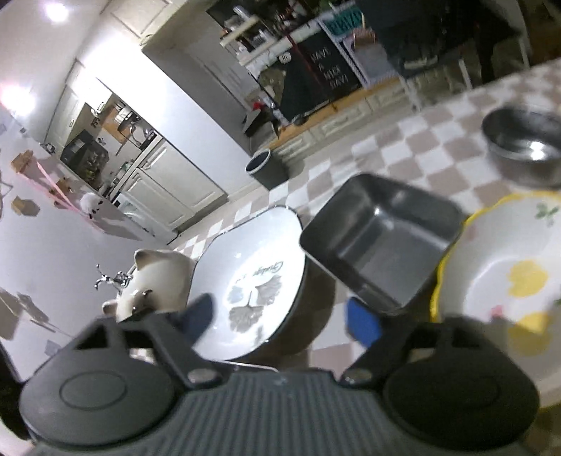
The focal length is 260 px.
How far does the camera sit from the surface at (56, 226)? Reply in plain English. Approximately 740 mm.
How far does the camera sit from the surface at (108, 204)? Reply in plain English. Approximately 981 mm.
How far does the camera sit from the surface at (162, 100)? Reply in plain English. Approximately 1673 mm.
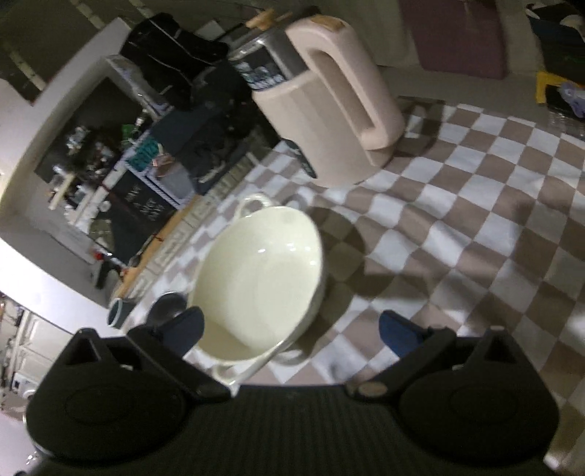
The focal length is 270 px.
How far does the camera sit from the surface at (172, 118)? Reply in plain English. Approximately 1450 mm.
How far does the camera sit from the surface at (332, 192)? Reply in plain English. Approximately 331 mm.
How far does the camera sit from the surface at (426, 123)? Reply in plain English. Approximately 304 mm.
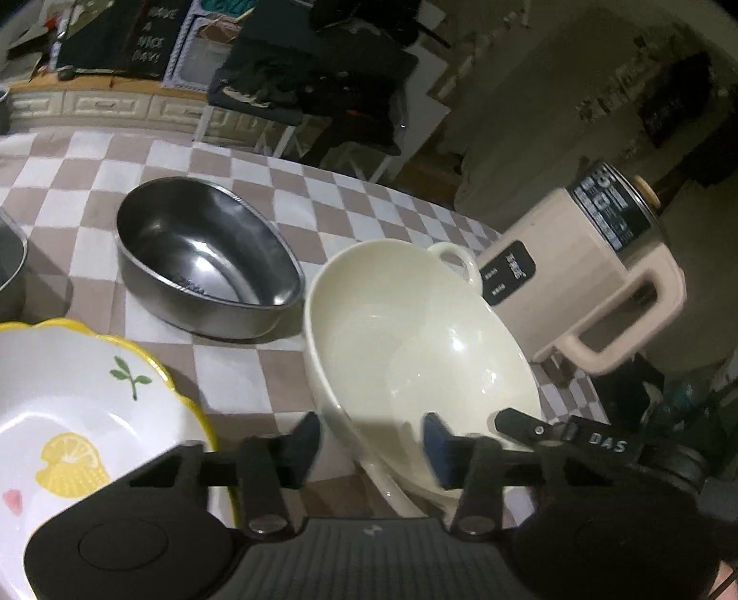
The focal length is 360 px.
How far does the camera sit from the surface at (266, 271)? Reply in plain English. Approximately 204 mm.
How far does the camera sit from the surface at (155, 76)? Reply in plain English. Approximately 1221 mm.
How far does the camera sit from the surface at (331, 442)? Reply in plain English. Approximately 188 mm.
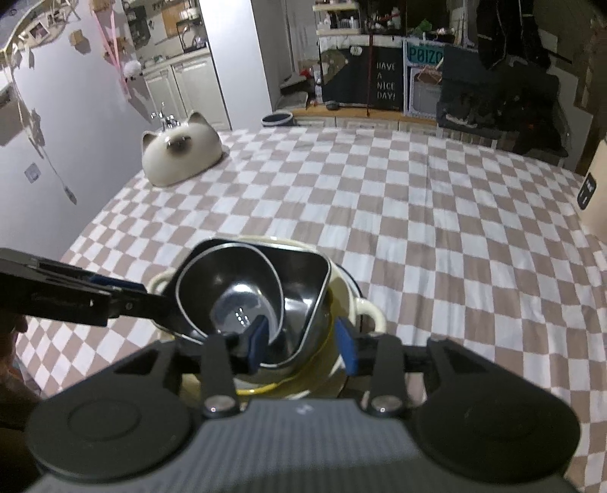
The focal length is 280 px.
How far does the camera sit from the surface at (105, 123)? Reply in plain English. Approximately 856 mm.
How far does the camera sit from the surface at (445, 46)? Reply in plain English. Approximately 1193 mm.
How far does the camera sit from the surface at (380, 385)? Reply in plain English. Approximately 63 mm.
